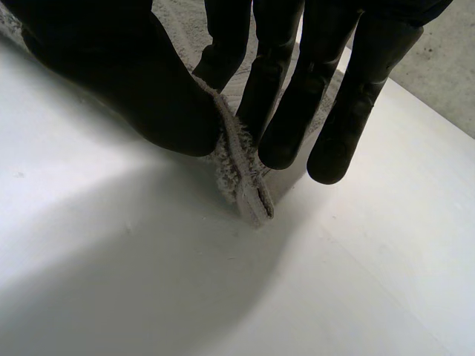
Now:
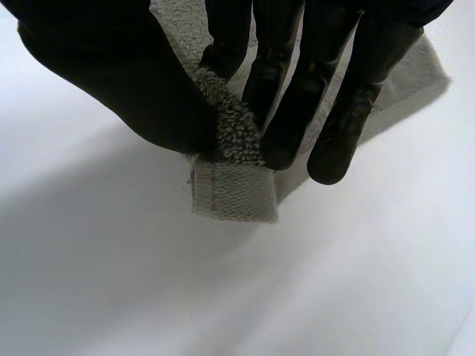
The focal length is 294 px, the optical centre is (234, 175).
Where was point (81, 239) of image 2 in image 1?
out of view
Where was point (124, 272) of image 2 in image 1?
out of view
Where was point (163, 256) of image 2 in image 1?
out of view
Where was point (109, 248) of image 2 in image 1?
out of view
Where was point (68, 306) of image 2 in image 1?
out of view
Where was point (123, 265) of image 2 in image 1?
out of view
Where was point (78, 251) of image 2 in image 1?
out of view
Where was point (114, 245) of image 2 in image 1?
out of view
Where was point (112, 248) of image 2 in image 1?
out of view
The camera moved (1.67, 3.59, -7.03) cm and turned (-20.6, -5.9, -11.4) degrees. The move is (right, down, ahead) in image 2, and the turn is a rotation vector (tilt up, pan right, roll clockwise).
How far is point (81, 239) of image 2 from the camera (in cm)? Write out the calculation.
Same point in image 1: out of view, so can't triangulate
Estimated depth ≈ 21.0 cm
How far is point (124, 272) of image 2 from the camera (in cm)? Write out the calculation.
Same point in image 1: out of view, so can't triangulate
Estimated depth ≈ 21.4 cm
